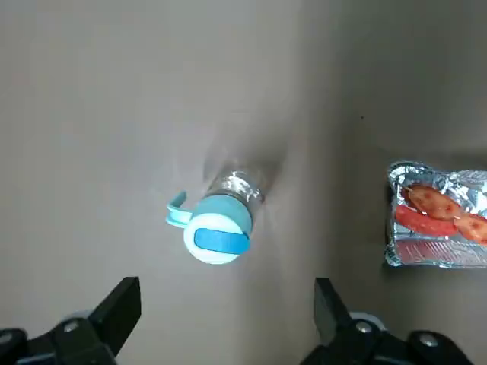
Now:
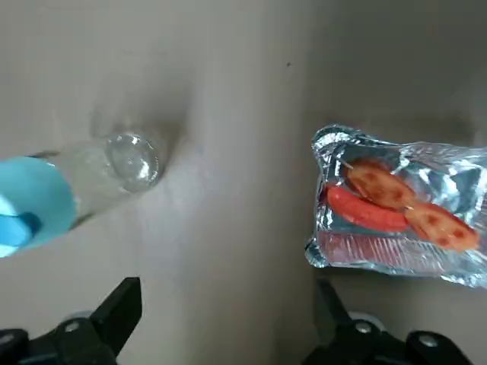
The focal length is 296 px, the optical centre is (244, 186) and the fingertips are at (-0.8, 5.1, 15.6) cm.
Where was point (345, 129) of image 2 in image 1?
[412, 163]
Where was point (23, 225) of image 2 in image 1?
[246, 240]
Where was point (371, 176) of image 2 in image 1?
[428, 195]
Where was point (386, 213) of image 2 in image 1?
[439, 222]
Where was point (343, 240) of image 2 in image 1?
[408, 245]
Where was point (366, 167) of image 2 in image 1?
[424, 189]
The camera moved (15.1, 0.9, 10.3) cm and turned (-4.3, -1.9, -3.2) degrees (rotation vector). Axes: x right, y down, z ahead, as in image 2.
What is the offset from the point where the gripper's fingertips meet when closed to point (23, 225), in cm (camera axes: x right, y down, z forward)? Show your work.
Same point in image 1: (246, 240)
Lens distortion: small
With the camera's turn undone = (246, 240) rotated by (4.3, 1.9, 3.2) degrees = (253, 218)
Parallax in x = 253 - 23 = 230 px
Pixels from centre = 253 - 244 = 9 px
Depth = (focal length * move right - pixels from centre * move ahead) / parallax = (296 * 15.1 - 9 * 10.3) / 230 = (4469.6 - 92.7) / 230 = 4376.9 / 230 = 19.0 cm
Right of the camera = (x - centre x) * depth / focal length = (23 - 244) * 19.0 / 296 = -14.2 cm
Down from the camera = (y - centre y) * depth / focal length = (225 - 186) * 19.0 / 296 = 2.5 cm
From the fingertips = (right, down, depth) - fingertips = (-14.2, 2.5, 19.0) - (-0.8, 5.1, 15.6) = (-13.4, -2.6, 3.4) cm
Between the fingers? no
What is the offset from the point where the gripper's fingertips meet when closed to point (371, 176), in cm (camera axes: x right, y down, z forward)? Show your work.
Same point in image 1: (428, 195)
Lens distortion: small
With the camera's turn undone = (428, 195) rotated by (4.3, 1.9, 3.2) degrees = (442, 183)
Parallax in x = 442 - 371 = 71 px
Pixels from centre = 442 - 244 = 198 px
Depth = (focal length * move right - pixels from centre * move ahead) / parallax = (296 * 15.1 - 198 * 10.3) / 71 = (4469.6 - 2039.4) / 71 = 2430.2 / 71 = 34.2 cm
Right of the camera = (x - centre x) * depth / focal length = (371 - 244) * 34.2 / 296 = 14.7 cm
Down from the camera = (y - centre y) * depth / focal length = (176 - 186) * 34.2 / 296 = -1.2 cm
From the fingertips = (right, down, depth) - fingertips = (14.7, -1.2, 34.2) - (-0.8, 5.1, 15.6) = (15.5, -6.3, 18.6) cm
Between the fingers? no
